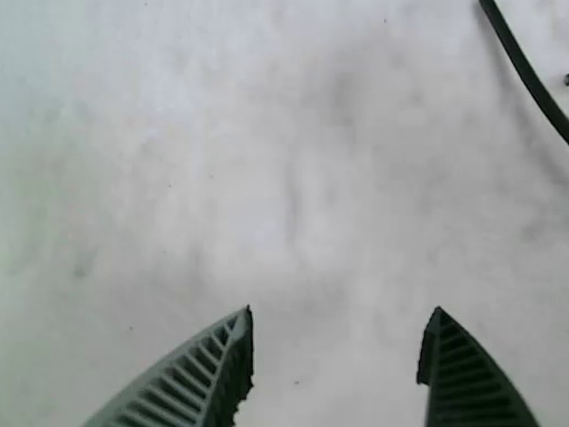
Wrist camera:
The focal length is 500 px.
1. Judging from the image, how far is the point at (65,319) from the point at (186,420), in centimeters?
10.2cm.
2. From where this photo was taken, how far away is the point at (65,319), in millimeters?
170mm.
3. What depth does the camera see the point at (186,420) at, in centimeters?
8.7cm.
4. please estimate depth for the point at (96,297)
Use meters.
0.171m.
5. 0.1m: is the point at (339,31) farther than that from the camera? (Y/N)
Y.
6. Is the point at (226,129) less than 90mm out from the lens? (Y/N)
N.
